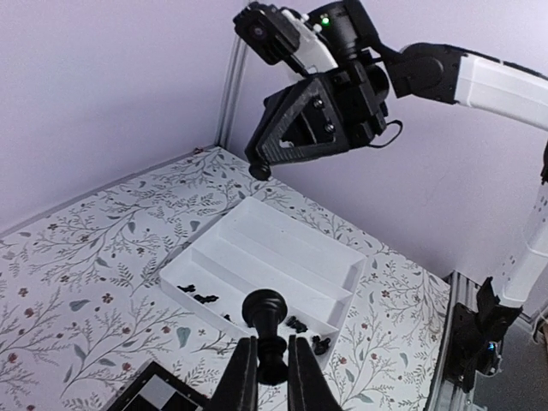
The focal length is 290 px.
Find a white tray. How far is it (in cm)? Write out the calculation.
Location: (255, 248)
Opposite edges: (194, 242), (343, 319)
Span in pixels = √((343 − 194)² + (319 − 242)²) = 168 px
Real span ≈ 27.1 cm
Distance from the camera = focal length × real span / span in pixels = 290 × 27.1 / 168 = 46.8 cm
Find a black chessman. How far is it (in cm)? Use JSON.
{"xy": [320, 346], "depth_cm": 37.9}
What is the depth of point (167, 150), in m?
0.694
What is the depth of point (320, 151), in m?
0.212
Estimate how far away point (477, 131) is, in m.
0.485
